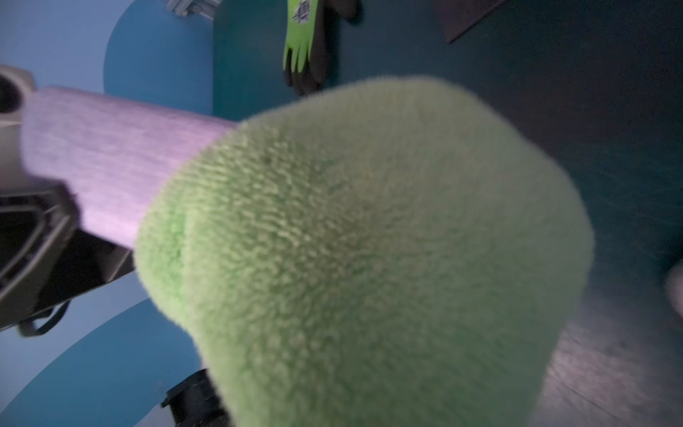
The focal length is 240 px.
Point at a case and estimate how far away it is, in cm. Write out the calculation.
Location: (110, 155)
Opposite edges: (104, 238), (133, 101)
Size in pixels = √((133 - 104)² + (238 - 101)²) = 140 px
Real size ≈ 4.8 cm
Depth = focal length × real size / size in pixels = 240 × 4.8 / 140 = 8.2 cm
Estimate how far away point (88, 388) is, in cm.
56.1
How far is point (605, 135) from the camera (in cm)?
17.8
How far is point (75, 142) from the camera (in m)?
0.087
